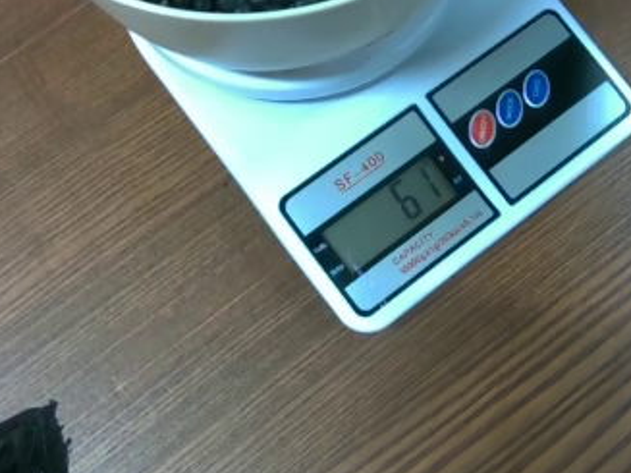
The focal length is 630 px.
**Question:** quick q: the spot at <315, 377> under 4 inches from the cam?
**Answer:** no

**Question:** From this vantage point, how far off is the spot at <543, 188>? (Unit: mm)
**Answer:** 241 millimeters

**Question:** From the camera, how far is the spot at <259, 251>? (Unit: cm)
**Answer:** 26 centimeters

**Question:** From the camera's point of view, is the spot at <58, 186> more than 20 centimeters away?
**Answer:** yes

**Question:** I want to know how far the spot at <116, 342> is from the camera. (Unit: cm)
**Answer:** 26 centimeters

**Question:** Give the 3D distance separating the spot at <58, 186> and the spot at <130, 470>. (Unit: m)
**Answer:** 0.12 meters

